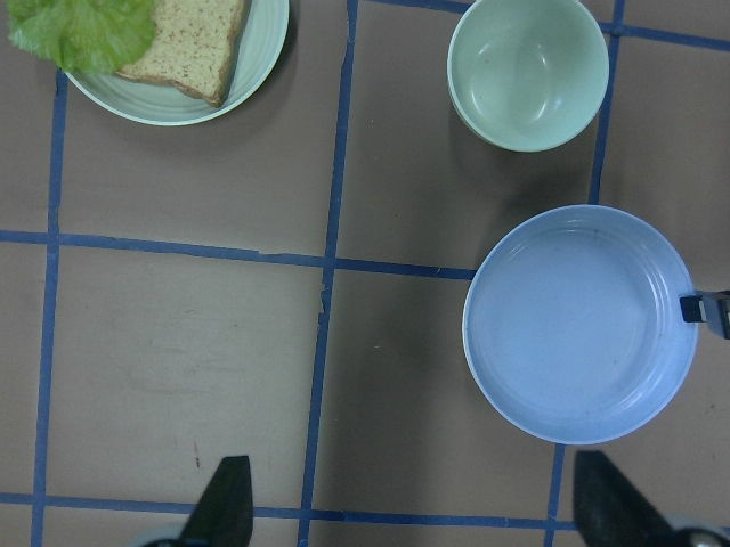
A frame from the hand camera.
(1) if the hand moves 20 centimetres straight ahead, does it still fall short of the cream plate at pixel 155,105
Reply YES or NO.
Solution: YES.
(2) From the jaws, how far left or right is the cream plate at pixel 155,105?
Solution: Left: 19.7 centimetres.
